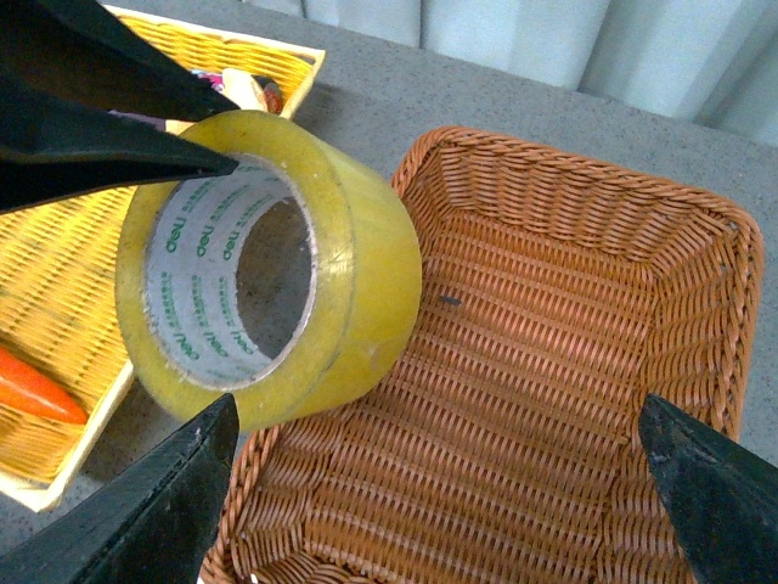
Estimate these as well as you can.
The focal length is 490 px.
I want the one farther from the camera, the tape or the yellow basket at 57,246.
Answer: the yellow basket
width of the tape?
Answer: about 116 millimetres
